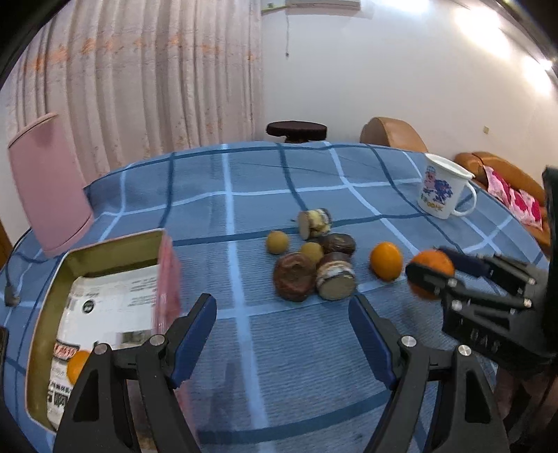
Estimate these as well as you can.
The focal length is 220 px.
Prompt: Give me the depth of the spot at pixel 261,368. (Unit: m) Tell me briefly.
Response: Around 0.14 metres.

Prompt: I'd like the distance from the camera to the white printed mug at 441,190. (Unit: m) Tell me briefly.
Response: Somewhere near 0.28 metres.

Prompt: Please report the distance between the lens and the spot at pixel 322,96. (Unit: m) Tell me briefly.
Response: It's roughly 2.01 metres from the lens.

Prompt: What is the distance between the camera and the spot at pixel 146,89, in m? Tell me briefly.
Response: That's 0.80 metres.

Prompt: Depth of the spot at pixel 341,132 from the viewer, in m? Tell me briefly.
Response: The depth is 2.23 metres.

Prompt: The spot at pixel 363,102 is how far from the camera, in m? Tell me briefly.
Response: 1.94 metres.

